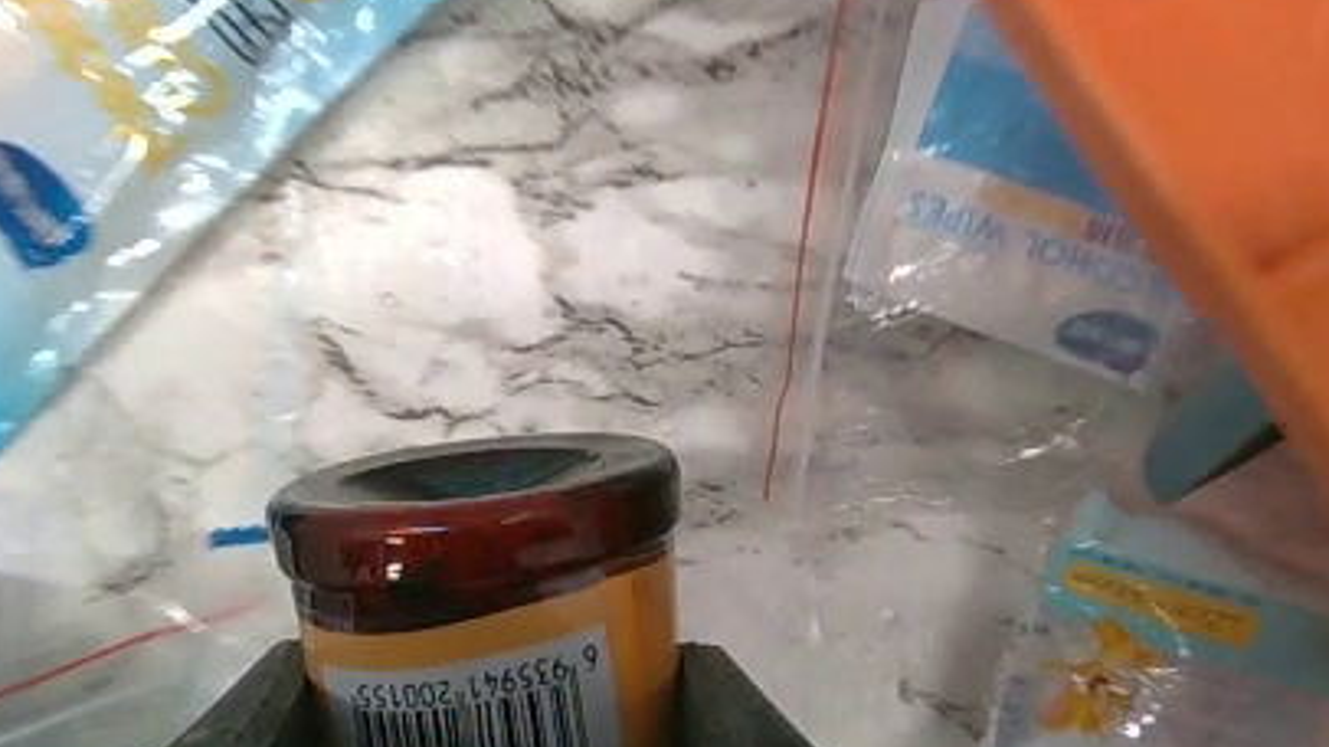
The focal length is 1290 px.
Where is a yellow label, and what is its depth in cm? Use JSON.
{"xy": [1189, 614], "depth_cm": 18.5}
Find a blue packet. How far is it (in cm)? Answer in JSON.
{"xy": [11, 27], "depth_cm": 19.7}
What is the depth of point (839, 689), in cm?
21.1
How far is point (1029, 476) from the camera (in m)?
0.203
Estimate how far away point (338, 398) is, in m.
0.213
